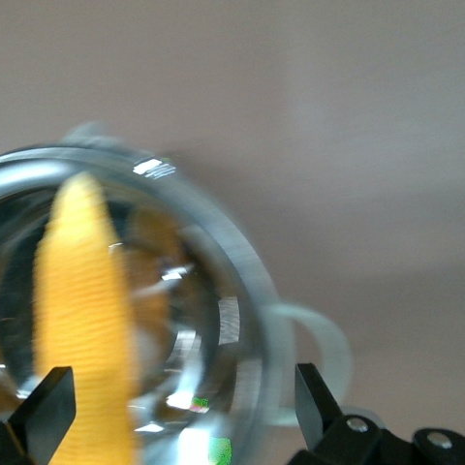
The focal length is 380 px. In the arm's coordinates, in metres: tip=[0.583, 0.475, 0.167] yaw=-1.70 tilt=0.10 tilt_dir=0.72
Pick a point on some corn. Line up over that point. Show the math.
Corn: at (78, 292)
Spot straight below the gripper: (211, 291)
Error right in the picture ≈ -0.060 m
Error up in the picture ≈ 0.028 m
Picture right, in the arm's axes = (cos(yaw), sin(yaw)) = (cos(-1.70), sin(-1.70)) = (-0.129, -0.992)
Picture up, in the arm's axes = (-sin(yaw), cos(yaw)) = (0.992, -0.129)
Move = error right · picture right + error up · picture up = -0.060 · (-0.129, -0.992) + 0.028 · (0.992, -0.129) = (0.036, 0.056) m
Goal = tip + move = (0.583, 0.475) + (0.036, 0.056) = (0.619, 0.531) m
Distance to move = √(0.036² + 0.056²) = 0.067 m
Lined up already (within 0.02 m)? 0.067 ≥ 0.02, so no
